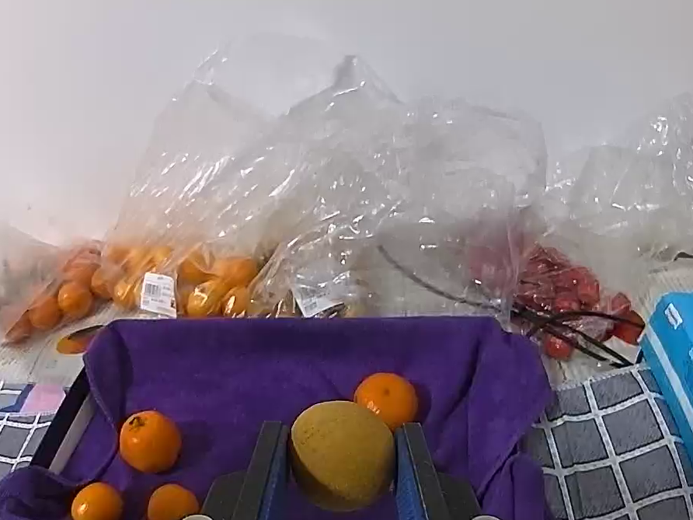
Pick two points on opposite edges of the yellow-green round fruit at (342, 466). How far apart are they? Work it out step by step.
Physical size: about 2.7 cm
Endpoints: (342, 400), (342, 511)
Size in the image = 511 - 400 = 111 px
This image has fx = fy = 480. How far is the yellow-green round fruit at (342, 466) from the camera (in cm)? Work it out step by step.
Depth = focal length * physical size / size in the image = 480 * 2.7 / 111 = 11.7 cm
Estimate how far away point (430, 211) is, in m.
0.321
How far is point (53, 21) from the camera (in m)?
0.355
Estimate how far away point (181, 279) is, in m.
0.422
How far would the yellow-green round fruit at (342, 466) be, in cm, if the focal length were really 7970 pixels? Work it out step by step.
Depth = focal length * physical size / size in the image = 7970 * 2.7 / 111 = 193.9 cm
